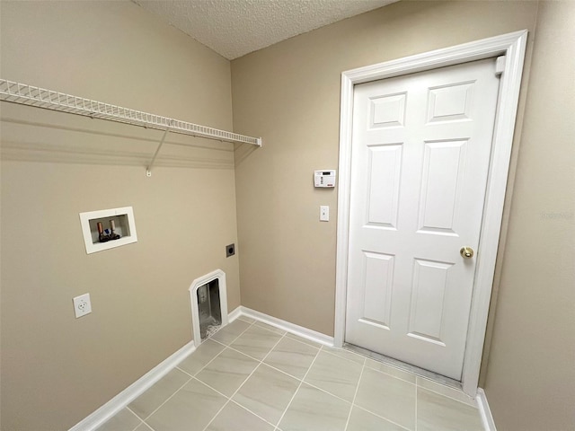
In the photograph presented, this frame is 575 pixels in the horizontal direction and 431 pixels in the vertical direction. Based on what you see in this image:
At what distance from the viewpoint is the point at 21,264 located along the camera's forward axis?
1025 millimetres

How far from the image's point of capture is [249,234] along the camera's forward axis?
2201 millimetres

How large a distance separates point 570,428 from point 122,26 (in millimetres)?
2629

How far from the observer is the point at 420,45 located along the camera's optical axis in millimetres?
1336

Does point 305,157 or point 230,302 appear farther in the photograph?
point 230,302

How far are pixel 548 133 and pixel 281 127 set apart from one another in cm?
151

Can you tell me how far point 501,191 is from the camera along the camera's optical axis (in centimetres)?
124

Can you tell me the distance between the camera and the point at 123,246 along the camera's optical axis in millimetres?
1389

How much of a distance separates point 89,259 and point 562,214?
2.17 meters

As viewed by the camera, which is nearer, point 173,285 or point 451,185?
point 451,185

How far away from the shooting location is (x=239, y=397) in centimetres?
147

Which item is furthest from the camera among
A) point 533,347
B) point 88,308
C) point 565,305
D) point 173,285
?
point 173,285

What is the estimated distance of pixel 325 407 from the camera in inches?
55.2

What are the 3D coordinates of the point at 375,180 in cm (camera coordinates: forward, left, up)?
(162, -63, 25)

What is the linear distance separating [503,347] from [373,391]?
800mm

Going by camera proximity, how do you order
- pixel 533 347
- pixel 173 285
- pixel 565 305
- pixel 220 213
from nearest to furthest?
pixel 565 305 → pixel 533 347 → pixel 173 285 → pixel 220 213

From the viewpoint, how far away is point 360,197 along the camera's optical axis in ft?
5.56

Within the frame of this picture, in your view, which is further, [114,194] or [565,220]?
[114,194]

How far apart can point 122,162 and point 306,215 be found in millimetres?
1290

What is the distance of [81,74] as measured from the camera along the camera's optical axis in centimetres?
116

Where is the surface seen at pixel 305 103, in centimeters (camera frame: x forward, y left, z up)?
(173, -13, 86)

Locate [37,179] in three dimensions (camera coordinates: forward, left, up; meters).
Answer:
(1.05, 1.16, 0.17)

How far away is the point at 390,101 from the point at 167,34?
1557 mm
